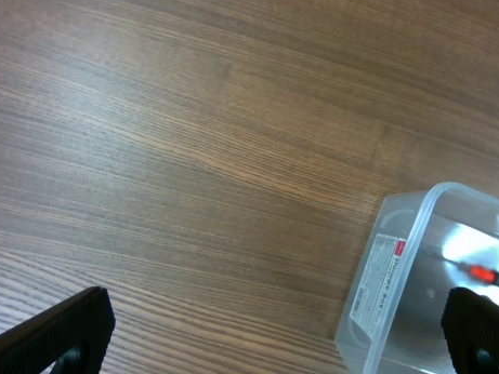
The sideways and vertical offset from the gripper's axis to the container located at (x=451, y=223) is 0.178 meters to the right and 0.127 meters down.
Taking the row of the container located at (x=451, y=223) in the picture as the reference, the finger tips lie below it.
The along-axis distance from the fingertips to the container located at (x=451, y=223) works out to 0.238 meters.
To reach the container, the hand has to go right.
